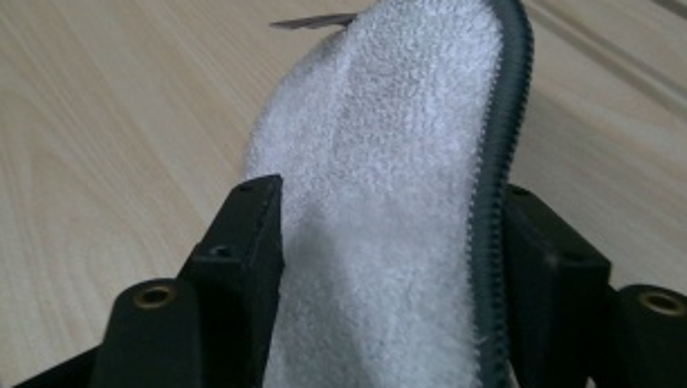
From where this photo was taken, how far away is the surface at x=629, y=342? 60 mm.
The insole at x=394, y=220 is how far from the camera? 99 mm.
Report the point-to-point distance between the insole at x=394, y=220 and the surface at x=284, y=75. 105 mm.
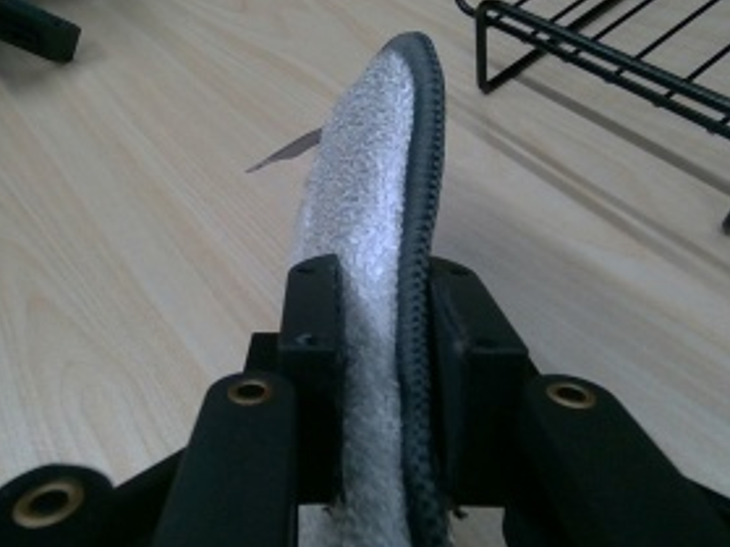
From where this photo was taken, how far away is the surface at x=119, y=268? 218 mm.
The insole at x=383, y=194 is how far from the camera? 107 mm.
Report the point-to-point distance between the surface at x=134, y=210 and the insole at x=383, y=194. 162 mm.
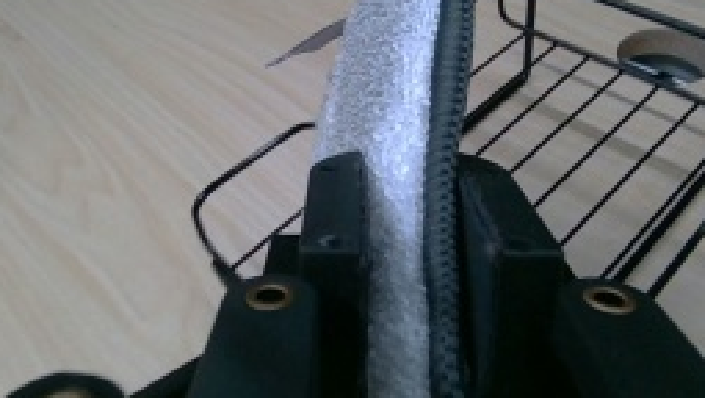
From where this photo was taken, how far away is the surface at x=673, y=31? 334 mm.
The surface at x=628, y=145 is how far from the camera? 287 mm.
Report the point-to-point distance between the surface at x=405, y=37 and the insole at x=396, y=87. 13 mm.
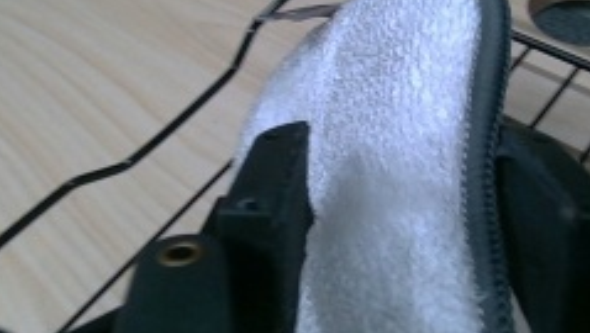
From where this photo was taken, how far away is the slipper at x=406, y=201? 87 mm.
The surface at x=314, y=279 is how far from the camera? 94 mm.
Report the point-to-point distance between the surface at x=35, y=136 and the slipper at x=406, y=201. 222 mm.
